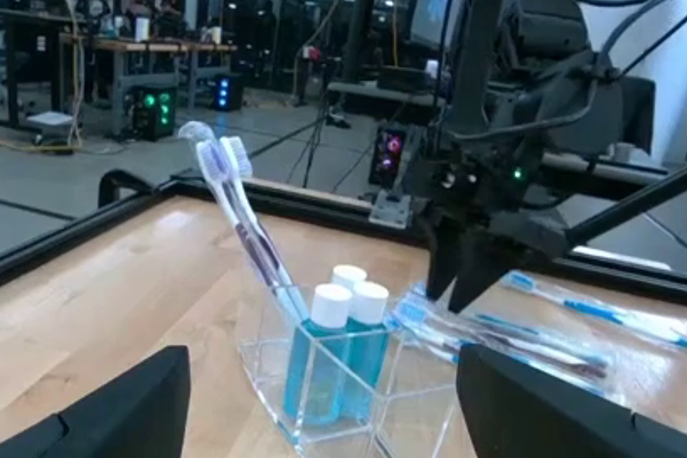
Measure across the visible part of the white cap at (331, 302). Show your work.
Physical span ≈ 2.5 cm
Endpoints: (331, 285), (331, 327)
Apparent span = 327 − 285 = 42 px
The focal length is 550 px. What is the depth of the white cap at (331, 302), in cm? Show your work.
Distance from the camera = focal length × physical span ÷ apparent span = 550 × 2.5 ÷ 42 = 32.7 cm
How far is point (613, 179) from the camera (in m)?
1.15
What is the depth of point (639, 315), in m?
0.60
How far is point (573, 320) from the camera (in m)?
0.57
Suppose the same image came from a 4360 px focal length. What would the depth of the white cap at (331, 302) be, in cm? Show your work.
Distance from the camera = focal length × physical span ÷ apparent span = 4360 × 2.5 ÷ 42 = 259.5 cm
